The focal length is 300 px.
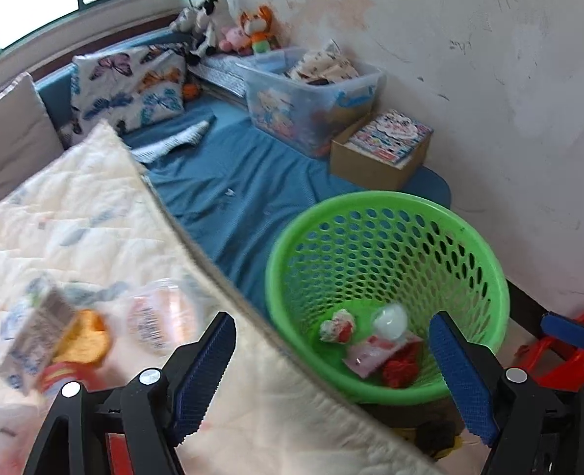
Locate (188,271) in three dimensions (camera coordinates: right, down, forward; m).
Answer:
(-0.097, 0.031, 0.269)

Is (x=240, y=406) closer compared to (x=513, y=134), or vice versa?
(x=240, y=406)

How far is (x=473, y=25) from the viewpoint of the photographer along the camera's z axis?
20.77 inches

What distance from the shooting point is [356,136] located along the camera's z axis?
850 mm

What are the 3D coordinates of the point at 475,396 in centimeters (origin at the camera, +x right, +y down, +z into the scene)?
(5.1, 4.6, 6.6)

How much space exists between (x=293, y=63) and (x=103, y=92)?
0.875 m

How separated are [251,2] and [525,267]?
61.47 inches

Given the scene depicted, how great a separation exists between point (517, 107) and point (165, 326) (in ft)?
2.805

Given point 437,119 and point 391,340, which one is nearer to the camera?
point 391,340

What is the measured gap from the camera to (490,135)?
2.202 ft

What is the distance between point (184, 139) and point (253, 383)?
97.0 cm

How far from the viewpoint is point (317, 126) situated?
32.74 inches

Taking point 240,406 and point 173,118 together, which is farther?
point 173,118

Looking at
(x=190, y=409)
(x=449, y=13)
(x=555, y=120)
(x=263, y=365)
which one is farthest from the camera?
(x=449, y=13)

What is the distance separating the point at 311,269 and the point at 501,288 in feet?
0.808

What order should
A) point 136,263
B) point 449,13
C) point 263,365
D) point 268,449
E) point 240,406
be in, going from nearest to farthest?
point 268,449 < point 240,406 < point 263,365 < point 136,263 < point 449,13

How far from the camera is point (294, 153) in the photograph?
922 millimetres

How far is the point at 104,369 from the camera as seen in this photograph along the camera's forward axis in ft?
0.664

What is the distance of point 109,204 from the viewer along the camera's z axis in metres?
0.336

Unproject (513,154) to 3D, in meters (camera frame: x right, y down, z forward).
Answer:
(0.596, -0.231, 0.638)

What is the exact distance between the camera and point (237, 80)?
3.614ft

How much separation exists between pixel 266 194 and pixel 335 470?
2.308ft

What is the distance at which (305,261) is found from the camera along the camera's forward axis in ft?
1.273
